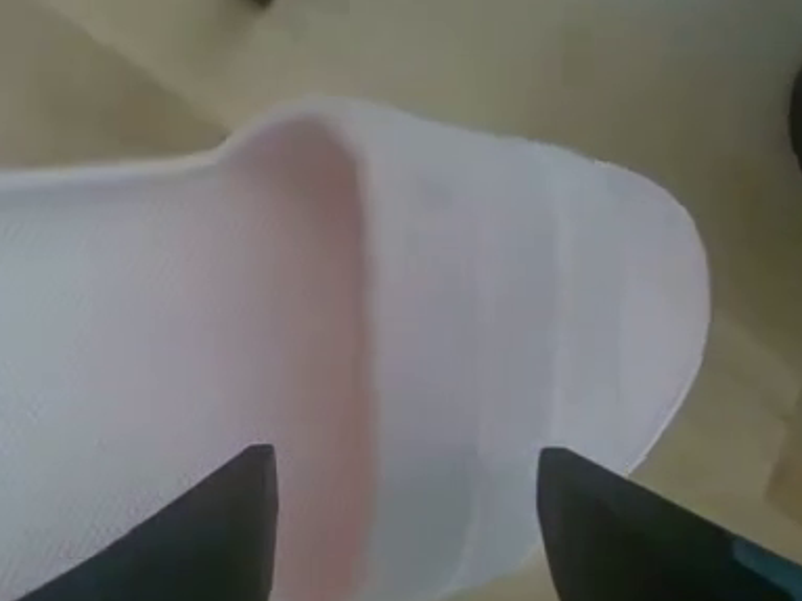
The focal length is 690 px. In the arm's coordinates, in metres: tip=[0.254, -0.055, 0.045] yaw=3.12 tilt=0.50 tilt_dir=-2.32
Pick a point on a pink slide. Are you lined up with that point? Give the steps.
Pink slide: pixel (390, 292)
Going straight down, the gripper lands at: (422, 478)
Gap right in the image ≈ -0.007 m
Gap up in the image ≈ 0.030 m
Image right, in the arm's axes = (cos(yaw), sin(yaw)) = (cos(3.12), sin(3.12)) = (-1.000, 0.022)
Image up, in the arm's axes = (-sin(yaw), cos(yaw)) = (-0.022, -1.000)
Move = gap right * image right + gap up * image up = -0.007 * (-1.000, 0.022) + 0.030 * (-0.022, -1.000) = (0.006, -0.030) m
New position = tip + move = (0.254, -0.055) + (0.006, -0.030) = (0.260, -0.085) m
Distance to move = sqrt(0.006^2 + (-0.030)^2) = 0.031 m
Lined up (within 0.02 m)? 0.031 >= 0.02, so no
